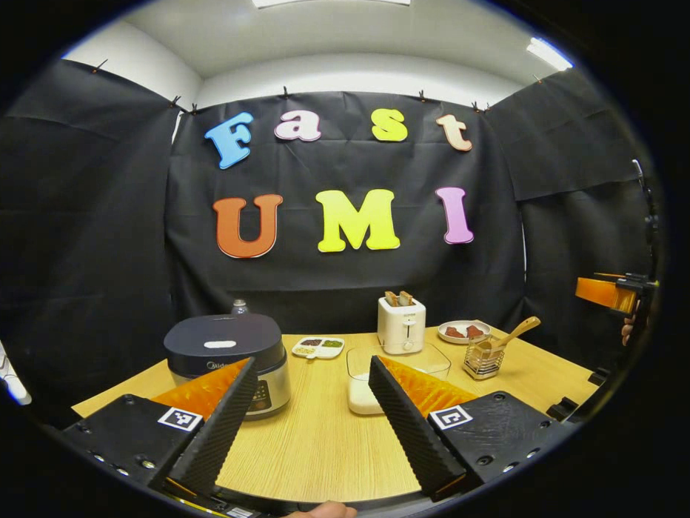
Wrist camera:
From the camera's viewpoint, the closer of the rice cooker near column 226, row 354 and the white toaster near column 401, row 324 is the rice cooker.
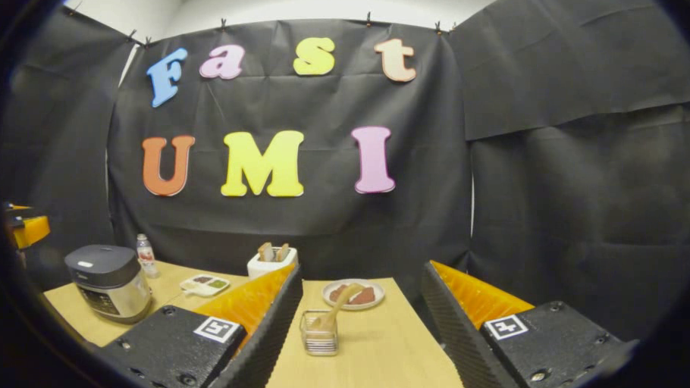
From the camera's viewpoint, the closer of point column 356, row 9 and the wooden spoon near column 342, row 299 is the wooden spoon near column 342, row 299.
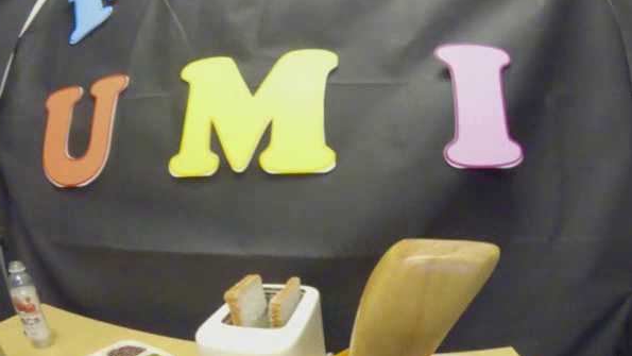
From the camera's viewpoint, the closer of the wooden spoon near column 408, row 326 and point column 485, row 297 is the wooden spoon near column 408, row 326.
